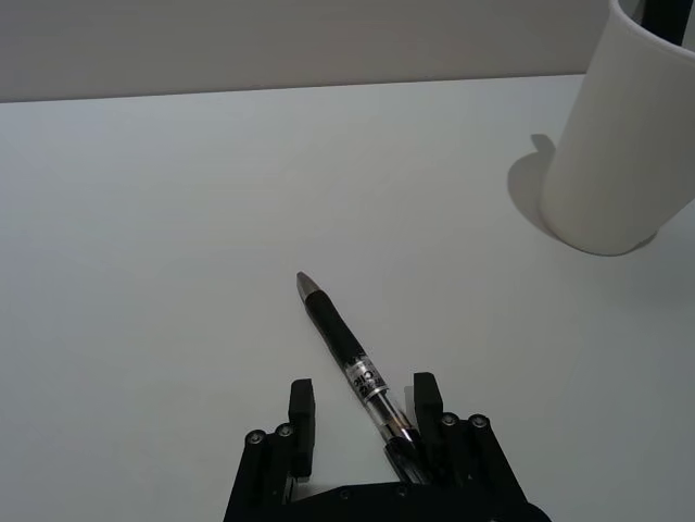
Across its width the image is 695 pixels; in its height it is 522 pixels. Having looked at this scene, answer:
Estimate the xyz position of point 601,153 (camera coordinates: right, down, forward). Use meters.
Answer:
(0.117, -0.047, 0.197)

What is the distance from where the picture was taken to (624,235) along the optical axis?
0.228 meters

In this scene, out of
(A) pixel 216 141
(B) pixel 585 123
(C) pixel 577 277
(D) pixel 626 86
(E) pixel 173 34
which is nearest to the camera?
(D) pixel 626 86

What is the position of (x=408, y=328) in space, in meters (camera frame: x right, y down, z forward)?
(0.027, 0.034, 0.195)

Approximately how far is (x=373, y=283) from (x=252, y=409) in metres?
0.078

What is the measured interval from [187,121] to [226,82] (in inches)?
3.00

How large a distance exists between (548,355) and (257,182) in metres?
0.170

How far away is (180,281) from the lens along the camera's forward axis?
7.69 inches

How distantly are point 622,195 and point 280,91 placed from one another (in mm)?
209

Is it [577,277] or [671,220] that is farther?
[671,220]

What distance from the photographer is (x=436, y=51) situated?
337mm

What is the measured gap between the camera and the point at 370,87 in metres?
0.296

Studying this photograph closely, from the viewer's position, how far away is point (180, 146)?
244mm

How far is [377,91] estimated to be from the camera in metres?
0.295

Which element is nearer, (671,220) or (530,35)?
(671,220)

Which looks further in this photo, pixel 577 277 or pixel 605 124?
pixel 577 277

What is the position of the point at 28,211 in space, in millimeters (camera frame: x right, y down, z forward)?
(-157, -21, 207)

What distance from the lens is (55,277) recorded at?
189 millimetres

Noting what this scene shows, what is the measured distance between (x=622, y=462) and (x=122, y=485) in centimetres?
19.3

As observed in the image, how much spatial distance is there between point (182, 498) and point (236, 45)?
278 mm

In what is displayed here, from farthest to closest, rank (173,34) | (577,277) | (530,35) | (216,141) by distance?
(530,35), (173,34), (216,141), (577,277)

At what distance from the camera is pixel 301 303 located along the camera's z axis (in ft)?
0.645

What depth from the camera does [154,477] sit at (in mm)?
152
